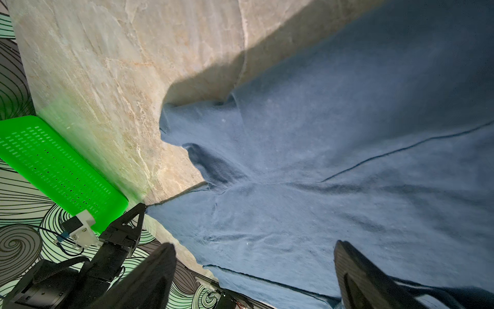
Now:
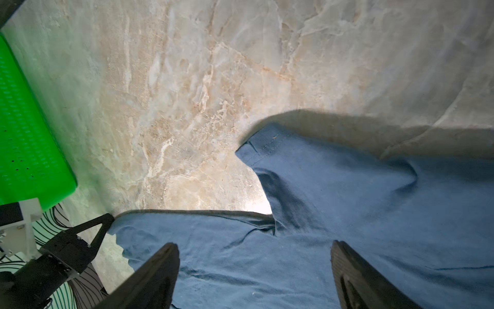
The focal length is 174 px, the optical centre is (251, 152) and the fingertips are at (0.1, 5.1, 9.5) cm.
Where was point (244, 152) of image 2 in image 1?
[162, 137]
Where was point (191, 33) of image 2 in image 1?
[91, 60]
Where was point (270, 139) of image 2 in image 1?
[165, 119]
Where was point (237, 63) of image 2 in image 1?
[122, 68]
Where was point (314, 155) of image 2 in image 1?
[183, 120]
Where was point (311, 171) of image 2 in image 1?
[196, 133]
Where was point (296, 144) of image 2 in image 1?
[172, 116]
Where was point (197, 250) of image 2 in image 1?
[202, 221]
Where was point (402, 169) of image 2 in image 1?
[228, 104]
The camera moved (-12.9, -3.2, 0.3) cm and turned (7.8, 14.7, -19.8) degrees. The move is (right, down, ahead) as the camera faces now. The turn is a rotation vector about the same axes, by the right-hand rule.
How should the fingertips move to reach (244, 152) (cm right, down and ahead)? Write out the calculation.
Same point in image 1: (162, 137)
Lens distortion: small
With the camera's turn undone = (162, 137) rotated by (-7.8, -14.7, 19.8) degrees = (107, 117)
Disparity in x = 107 - 244 = -137 px
Pixels from centre = 107 - 251 = -144 px
Depth = (focal length * move right - pixels from centre * move ahead) / disparity = (174 * (-12.9) - (-144) * 0.3) / (-137) = (-2244.6 - (-43.2)) / (-137) = -2201.4 / (-137) = 16.1 cm
Right of the camera = (x - centre x) * depth / focal length = (244 - 251) * 16.1 / 174 = -0.6 cm
Down from the camera = (y - centre y) * depth / focal length = (152 - 152) * 16.1 / 174 = 0.0 cm
From the fingertips = (right, down, depth) - fingertips = (-0.6, 0.0, 16.1) - (0.1, 5.1, 9.5) = (-0.7, -5.1, 6.6) cm
Would the fingertips close on that exact spot? no
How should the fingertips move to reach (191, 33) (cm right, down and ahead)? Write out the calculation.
Same point in image 1: (91, 60)
Lens distortion: small
With the camera's turn undone = (91, 60) rotated by (-7.8, -14.7, 19.8) degrees = (57, 2)
Disparity in x = 57 - 191 = -134 px
Pixels from centre = 57 - 251 = -194 px
Depth = (focal length * move right - pixels from centre * move ahead) / disparity = (174 * (-12.9) - (-194) * 0.3) / (-134) = (-2244.6 - (-58.2)) / (-134) = -2186.4 / (-134) = 16.3 cm
Right of the camera ≈ -5.7 cm
Down from the camera ≈ -10.5 cm
From the fingertips = (right, down, depth) - fingertips = (-5.7, -10.5, 16.3) - (0.1, 5.1, 9.5) = (-5.8, -15.6, 6.8) cm
Would the fingertips close on that exact spot? no
